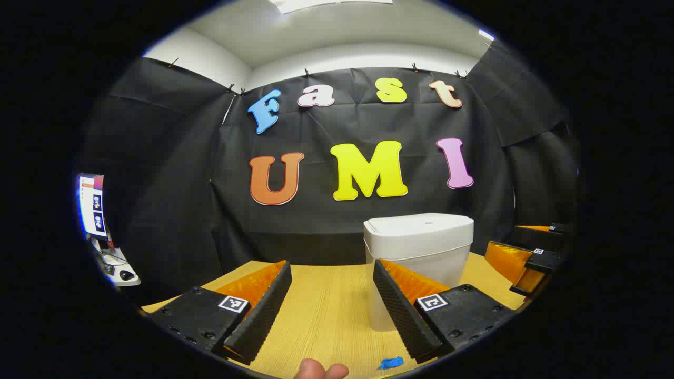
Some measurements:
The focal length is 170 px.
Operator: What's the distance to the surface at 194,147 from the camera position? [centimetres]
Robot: 62.1
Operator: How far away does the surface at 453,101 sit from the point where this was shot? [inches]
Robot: 26.8
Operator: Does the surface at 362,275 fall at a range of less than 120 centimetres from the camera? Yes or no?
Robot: Yes.
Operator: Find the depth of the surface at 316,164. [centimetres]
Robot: 74.6
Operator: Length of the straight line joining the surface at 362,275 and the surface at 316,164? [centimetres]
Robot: 56.2
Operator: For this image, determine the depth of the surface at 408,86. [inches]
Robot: 30.1
